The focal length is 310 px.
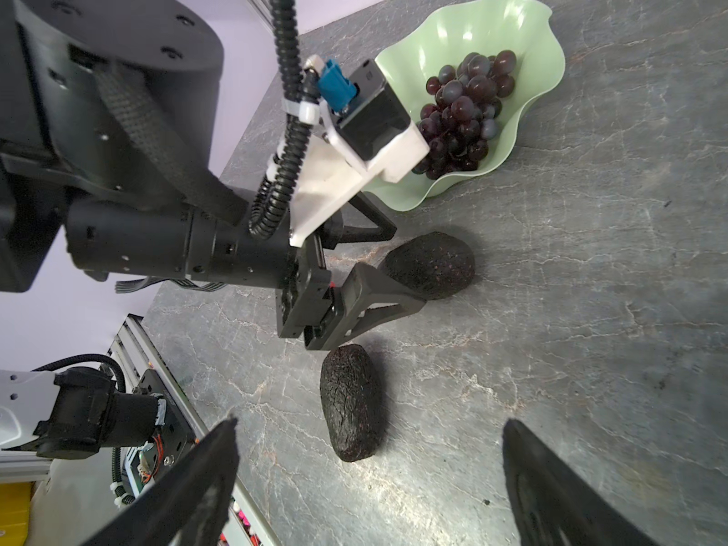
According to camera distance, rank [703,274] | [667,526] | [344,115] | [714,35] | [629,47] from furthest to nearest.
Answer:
1. [629,47]
2. [714,35]
3. [703,274]
4. [667,526]
5. [344,115]

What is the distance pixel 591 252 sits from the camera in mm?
221

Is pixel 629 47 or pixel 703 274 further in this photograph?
pixel 629 47

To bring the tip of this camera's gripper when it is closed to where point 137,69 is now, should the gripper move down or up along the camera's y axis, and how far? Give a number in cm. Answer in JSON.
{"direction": "up", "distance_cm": 10.7}

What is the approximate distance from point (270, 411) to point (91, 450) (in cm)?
22.0

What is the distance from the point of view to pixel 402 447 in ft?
0.824

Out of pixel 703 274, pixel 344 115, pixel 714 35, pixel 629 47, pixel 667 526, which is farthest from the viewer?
pixel 629 47

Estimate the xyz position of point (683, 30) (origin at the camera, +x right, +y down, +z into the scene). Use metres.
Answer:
(0.258, -0.184, 0.236)

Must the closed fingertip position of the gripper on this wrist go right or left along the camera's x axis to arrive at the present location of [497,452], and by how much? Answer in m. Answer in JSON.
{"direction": "right", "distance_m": 0.092}

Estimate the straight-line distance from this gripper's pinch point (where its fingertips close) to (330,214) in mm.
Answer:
108

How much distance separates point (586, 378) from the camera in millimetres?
199

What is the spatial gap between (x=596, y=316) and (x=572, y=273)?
0.108 ft

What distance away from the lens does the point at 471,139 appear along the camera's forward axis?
0.263 metres

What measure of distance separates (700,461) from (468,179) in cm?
24.0

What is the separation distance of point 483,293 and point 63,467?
0.799 metres

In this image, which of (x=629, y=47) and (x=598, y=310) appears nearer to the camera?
(x=598, y=310)

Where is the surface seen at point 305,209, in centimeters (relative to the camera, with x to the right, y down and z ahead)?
(-3.3, -3.4, 17.1)

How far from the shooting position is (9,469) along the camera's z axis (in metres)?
0.572

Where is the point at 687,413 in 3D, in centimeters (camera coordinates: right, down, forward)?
(18.0, 7.3, 16.9)

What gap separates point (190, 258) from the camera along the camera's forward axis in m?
0.165

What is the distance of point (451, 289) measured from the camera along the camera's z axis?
245 mm

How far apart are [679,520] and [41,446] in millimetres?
546

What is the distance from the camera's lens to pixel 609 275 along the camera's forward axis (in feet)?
0.690

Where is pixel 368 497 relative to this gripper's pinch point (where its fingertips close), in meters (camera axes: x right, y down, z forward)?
(0.004, 0.122, 0.157)

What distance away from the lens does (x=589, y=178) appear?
23.9cm

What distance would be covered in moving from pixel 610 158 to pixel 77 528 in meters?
0.811

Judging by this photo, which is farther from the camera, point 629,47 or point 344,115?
point 629,47
